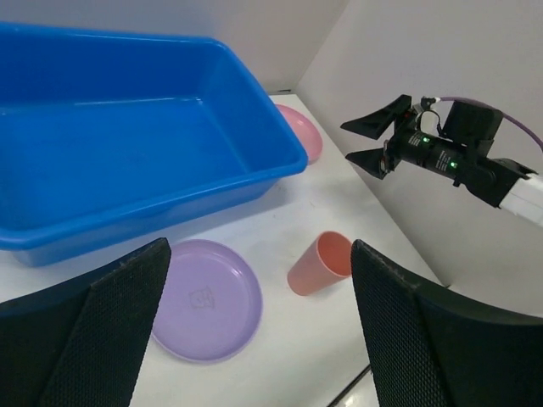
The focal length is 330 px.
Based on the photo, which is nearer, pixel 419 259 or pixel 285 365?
pixel 285 365

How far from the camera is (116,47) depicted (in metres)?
0.603

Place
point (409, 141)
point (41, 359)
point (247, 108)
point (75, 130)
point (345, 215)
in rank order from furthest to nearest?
point (345, 215), point (247, 108), point (75, 130), point (409, 141), point (41, 359)

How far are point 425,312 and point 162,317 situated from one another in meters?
0.487

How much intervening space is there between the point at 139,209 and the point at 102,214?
0.142 ft

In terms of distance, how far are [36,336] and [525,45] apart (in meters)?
0.847

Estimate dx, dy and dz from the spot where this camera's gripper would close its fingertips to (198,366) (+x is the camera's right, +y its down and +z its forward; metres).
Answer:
(-0.102, 0.219, 0.337)

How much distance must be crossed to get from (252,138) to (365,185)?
38.2cm

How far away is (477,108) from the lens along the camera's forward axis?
48.6 cm

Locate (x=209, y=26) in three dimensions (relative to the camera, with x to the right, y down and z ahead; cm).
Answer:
(-13.1, -38.4, 70.5)

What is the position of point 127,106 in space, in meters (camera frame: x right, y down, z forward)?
(-0.302, -0.210, 0.695)

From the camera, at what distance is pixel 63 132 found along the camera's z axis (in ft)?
1.951

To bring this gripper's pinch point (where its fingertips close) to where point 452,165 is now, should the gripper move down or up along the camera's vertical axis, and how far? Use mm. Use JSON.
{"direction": "up", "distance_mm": 81}

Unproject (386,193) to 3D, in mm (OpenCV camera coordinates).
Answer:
(320, -36, 926)

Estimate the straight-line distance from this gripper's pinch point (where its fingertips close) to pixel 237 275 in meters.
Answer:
0.456

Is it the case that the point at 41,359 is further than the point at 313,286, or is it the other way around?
the point at 313,286

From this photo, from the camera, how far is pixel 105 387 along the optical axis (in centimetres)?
9.4

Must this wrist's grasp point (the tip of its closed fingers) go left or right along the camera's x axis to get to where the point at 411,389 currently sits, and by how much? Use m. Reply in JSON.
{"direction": "right", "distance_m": 0.042}

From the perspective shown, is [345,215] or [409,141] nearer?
[409,141]

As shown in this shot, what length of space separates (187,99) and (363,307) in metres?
0.760

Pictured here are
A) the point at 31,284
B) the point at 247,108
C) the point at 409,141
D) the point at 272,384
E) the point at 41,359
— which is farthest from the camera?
the point at 247,108

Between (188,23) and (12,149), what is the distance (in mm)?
401

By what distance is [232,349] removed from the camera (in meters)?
0.513

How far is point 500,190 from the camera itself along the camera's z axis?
0.472 metres

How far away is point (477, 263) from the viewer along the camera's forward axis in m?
0.797

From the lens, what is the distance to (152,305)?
5.08 inches

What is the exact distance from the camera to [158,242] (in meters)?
0.141
